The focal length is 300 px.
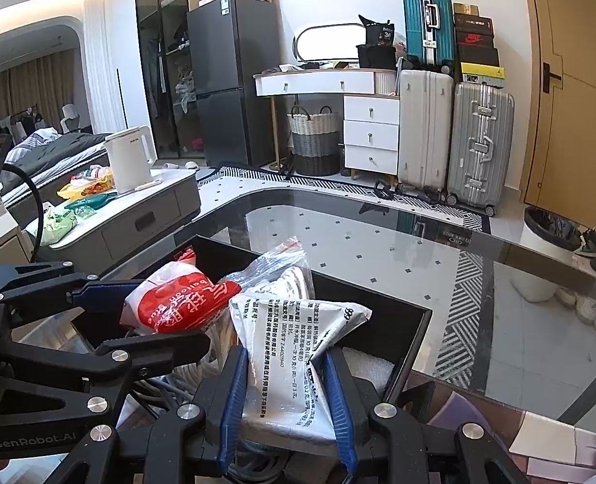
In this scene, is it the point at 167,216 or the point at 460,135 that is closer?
the point at 167,216

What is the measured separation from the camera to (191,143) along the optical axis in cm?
251.3

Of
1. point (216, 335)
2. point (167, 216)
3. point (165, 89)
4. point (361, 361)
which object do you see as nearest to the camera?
point (216, 335)

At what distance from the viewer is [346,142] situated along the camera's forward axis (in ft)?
5.852

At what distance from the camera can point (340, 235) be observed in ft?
1.315

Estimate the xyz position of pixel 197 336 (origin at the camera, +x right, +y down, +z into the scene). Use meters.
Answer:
(-0.049, 0.045, 0.133)

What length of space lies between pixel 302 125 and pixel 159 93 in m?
1.577

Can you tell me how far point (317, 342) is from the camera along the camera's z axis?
0.115 metres

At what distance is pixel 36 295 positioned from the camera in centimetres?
11.3

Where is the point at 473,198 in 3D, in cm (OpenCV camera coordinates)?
(99.9, -27.9, 147.2)

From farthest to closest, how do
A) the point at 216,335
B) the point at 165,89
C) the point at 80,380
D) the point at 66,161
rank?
1. the point at 165,89
2. the point at 66,161
3. the point at 216,335
4. the point at 80,380

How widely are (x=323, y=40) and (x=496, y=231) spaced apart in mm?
1728

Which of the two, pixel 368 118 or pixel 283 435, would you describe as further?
pixel 368 118

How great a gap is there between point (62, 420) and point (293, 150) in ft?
7.008

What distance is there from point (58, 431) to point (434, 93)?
1.769 meters

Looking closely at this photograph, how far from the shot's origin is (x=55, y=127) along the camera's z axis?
108.56 inches

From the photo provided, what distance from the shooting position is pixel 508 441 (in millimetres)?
125

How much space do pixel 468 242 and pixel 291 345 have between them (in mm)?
348

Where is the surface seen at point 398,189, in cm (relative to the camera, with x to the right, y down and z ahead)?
(61.2, -33.2, 171.8)

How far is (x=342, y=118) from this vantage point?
1.909 meters

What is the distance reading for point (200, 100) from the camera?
2.119m

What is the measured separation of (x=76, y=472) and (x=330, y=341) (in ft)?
0.340
